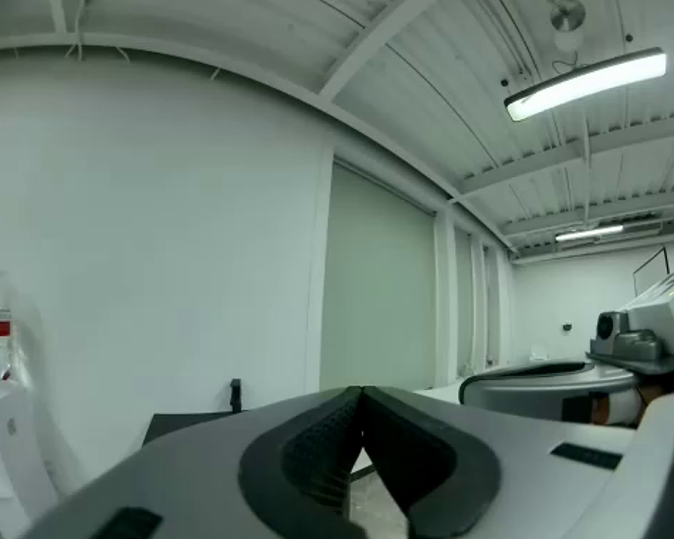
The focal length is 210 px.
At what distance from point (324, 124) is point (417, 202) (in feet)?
4.61

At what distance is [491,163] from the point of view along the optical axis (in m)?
1.99

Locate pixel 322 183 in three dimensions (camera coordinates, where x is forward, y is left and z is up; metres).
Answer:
(1.477, 0.106, 0.609)

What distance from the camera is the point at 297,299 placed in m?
1.24

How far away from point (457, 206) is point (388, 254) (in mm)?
1572

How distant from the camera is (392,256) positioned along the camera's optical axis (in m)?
2.03

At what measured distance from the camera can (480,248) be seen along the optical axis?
301.0cm

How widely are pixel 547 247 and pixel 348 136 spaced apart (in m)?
5.19

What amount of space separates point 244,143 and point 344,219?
3.026ft

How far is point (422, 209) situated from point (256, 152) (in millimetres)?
1994

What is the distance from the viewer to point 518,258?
13.010 feet

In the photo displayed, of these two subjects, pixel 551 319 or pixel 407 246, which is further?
pixel 551 319

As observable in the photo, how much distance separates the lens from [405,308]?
2018 mm

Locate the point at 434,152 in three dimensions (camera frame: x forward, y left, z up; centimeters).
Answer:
(201.6, -102.0, 127.9)

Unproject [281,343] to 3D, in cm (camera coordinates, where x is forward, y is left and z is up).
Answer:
(114.1, 31.3, -41.1)

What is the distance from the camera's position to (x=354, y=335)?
1.63 m

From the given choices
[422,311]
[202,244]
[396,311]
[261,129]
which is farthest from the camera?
[422,311]

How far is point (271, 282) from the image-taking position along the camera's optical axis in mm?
1177

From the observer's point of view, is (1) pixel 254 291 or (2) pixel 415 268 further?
(2) pixel 415 268

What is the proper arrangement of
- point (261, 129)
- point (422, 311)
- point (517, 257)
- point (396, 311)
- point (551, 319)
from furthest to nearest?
1. point (517, 257)
2. point (551, 319)
3. point (422, 311)
4. point (396, 311)
5. point (261, 129)

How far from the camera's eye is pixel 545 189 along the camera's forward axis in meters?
2.10

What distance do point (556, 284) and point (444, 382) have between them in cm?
397.2

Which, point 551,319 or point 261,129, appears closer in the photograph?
point 261,129
